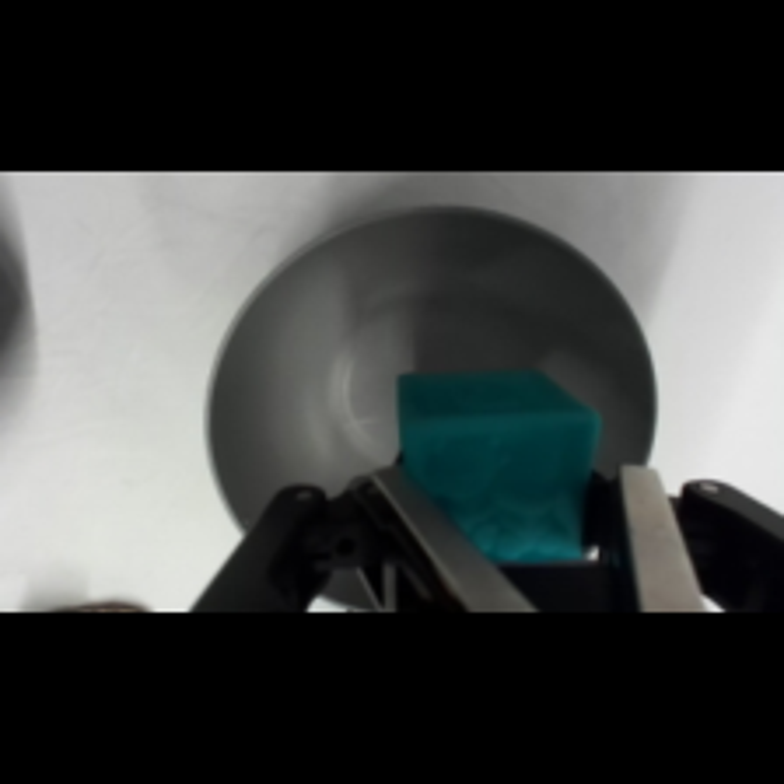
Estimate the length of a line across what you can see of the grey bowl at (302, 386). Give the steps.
True span: about 15.7 cm
Edge pixels: (216, 383), (639, 325)
Span in the image = sqrt((639 - 216)^2 + (383 - 325)^2) = 427 px
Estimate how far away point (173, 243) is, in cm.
19.7
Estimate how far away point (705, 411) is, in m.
0.23
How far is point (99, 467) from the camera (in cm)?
23.3
